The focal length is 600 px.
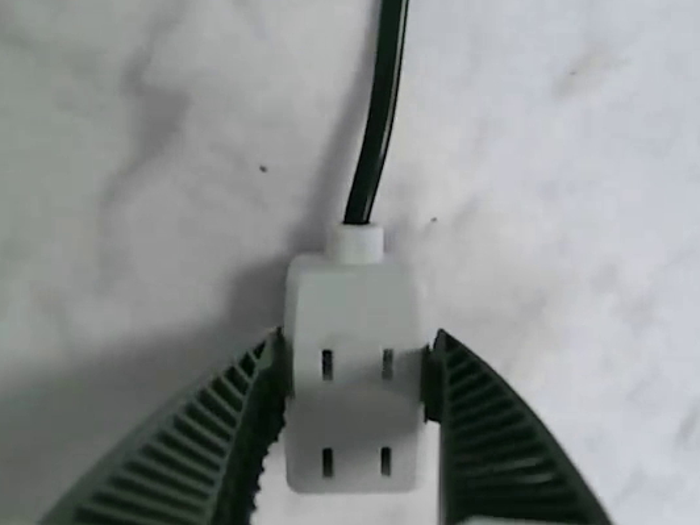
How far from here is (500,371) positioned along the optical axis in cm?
15.1

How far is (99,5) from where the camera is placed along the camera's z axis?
4.04 inches

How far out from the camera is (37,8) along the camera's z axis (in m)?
0.10

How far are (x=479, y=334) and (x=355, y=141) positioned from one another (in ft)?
0.19

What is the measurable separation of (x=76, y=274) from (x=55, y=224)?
1.1cm

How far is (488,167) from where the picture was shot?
13.0 cm

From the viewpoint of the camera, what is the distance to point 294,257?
12.9 cm

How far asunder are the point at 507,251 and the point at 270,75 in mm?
66

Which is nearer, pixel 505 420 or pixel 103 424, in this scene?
pixel 505 420

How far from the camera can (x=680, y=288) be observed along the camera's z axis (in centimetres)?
14.9

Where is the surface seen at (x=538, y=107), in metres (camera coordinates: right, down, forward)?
(0.039, -0.033, 0.127)

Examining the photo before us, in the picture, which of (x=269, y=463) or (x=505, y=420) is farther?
(x=269, y=463)

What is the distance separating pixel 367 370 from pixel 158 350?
1.89 inches

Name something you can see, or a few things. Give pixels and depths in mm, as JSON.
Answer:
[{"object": "socket", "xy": [351, 363], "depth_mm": 114}]

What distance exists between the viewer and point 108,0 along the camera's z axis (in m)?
0.10

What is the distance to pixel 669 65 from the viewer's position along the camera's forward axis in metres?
0.13

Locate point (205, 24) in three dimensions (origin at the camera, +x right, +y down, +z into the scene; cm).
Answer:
(-2.7, -4.4, 10.8)

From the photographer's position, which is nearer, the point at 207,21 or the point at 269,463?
the point at 207,21
